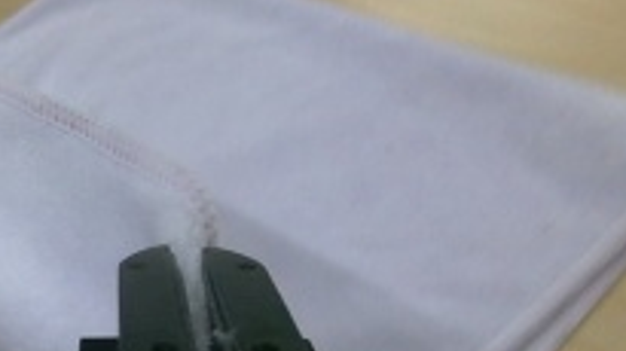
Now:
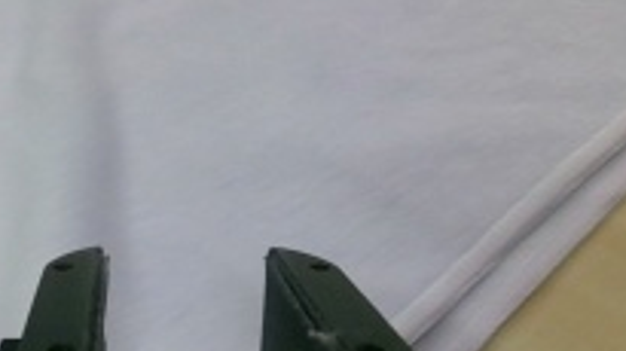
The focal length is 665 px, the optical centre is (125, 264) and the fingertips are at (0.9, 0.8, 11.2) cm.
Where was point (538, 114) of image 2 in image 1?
[455, 311]
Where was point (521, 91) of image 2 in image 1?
[442, 288]
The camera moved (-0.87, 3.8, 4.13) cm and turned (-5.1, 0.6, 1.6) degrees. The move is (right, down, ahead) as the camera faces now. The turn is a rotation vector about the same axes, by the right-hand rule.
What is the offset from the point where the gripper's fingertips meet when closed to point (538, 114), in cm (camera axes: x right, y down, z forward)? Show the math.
Same point in image 1: (455, 311)
Lens distortion: small
Without the rotation = (455, 311) rotated by (5.1, -0.6, -1.6) degrees = (446, 243)
Parallax in y = 243 - 114 = 129 px
Pixels from centre = 243 - 264 = -21 px
Depth = (focal length * move down - pixels from centre * move ahead) / parallax = (665 * 3.8 - (-21) * 4.13) / 129 = (2527 - (-86.73)) / 129 = 2613.73 / 129 = 20.3 cm
Right of the camera ≈ 12.8 cm
Down from the camera ≈ -4.6 cm
From the fingertips = (right, down, depth) - fingertips = (12.8, -4.6, 20.3) - (0.9, 0.8, 11.2) = (11.9, -5.4, 9.1) cm
Would the fingertips close on that exact spot? no
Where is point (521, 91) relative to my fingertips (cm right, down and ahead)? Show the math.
Same point in image 1: (442, 288)
Lens distortion: small
Without the rotation = (442, 288) rotated by (5.1, -0.6, -1.6) degrees = (434, 220)
Parallax in y = 220 - 91 = 129 px
Pixels from centre = 220 - 264 = -44 px
Depth = (focal length * move down - pixels from centre * move ahead) / parallax = (665 * 3.8 - (-44) * 4.13) / 129 = (2527 - (-181.72)) / 129 = 2708.72 / 129 = 21.0 cm
Right of the camera = (x - centre x) * depth / focal length = (521 - 125) * 21.0 / 665 = 12.5 cm
Down from the camera = (y - centre y) * depth / focal length = (91 - 264) * 21.0 / 665 = -5.5 cm
From the fingertips = (right, down, depth) - fingertips = (12.5, -5.5, 21.0) - (0.9, 0.8, 11.2) = (11.6, -6.3, 9.8) cm
Would the fingertips close on that exact spot? no
